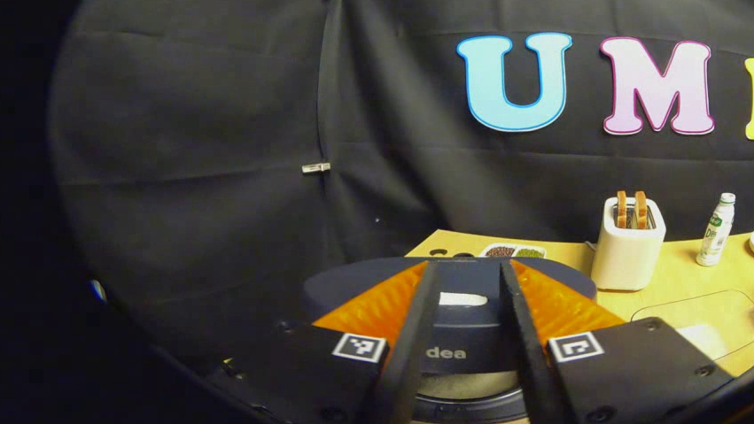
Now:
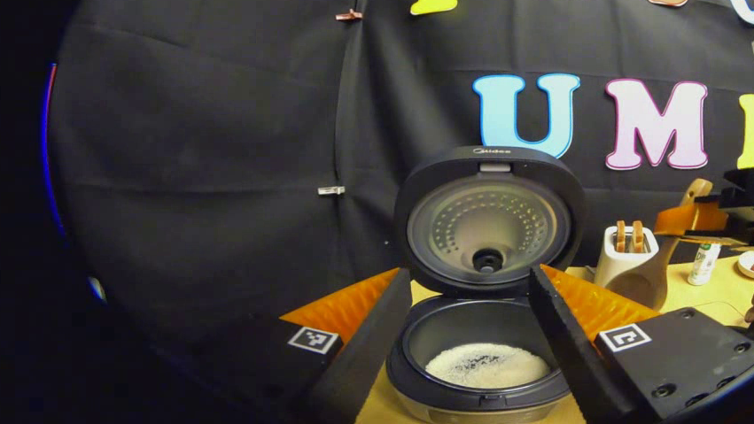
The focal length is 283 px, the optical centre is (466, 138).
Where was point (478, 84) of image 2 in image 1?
[462, 47]
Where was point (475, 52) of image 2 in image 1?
[458, 15]
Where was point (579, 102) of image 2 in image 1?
[571, 62]
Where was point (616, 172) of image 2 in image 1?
[615, 137]
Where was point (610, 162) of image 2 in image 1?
[609, 126]
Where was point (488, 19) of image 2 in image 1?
out of view
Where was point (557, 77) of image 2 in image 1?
[547, 36]
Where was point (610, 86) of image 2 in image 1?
[605, 45]
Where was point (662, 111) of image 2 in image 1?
[663, 71]
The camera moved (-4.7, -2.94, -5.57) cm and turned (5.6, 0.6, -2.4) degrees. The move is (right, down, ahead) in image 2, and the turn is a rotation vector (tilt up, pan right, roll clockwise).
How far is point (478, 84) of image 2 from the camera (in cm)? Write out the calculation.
In image 1: (462, 47)
Lens distortion: too large to triangulate
Depth ≈ 88.3 cm
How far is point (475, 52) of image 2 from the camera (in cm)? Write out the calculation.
In image 1: (458, 15)
Lens distortion: too large to triangulate
Depth ≈ 89.5 cm
